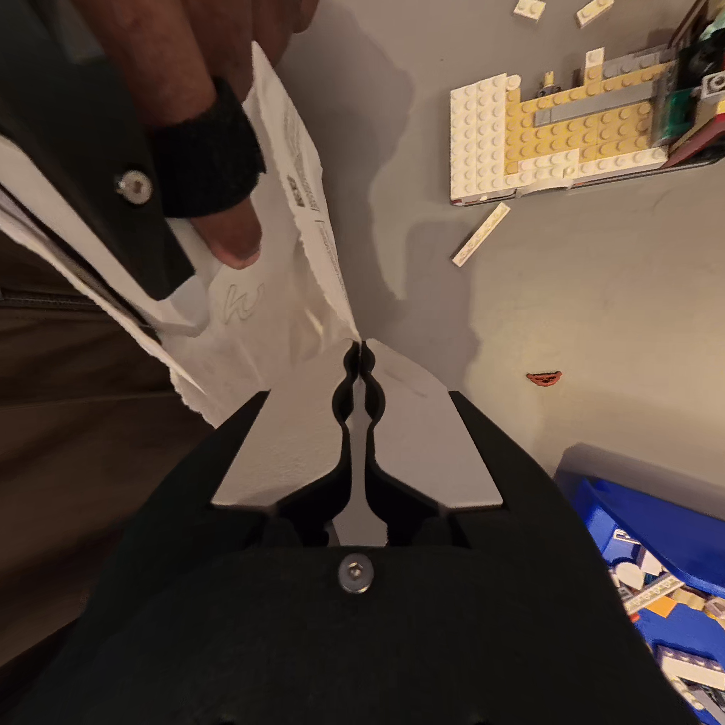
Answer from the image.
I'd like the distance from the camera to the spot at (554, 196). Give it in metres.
0.201

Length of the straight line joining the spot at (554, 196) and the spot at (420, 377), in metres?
0.186

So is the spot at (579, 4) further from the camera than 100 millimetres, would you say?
Yes.

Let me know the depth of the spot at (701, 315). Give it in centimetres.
18.5

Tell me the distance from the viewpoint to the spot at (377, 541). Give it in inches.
11.9

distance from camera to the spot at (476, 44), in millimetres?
203

